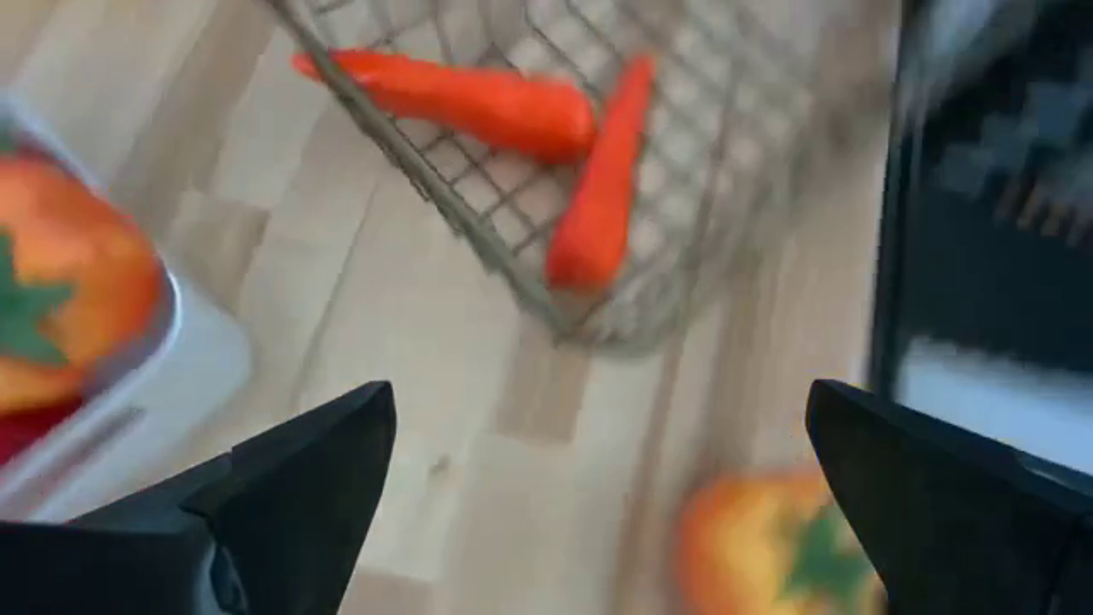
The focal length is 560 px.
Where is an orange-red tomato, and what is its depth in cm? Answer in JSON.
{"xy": [81, 248], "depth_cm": 17.3}
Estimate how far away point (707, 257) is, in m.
0.296
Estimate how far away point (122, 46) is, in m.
0.295
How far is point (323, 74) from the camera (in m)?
0.295
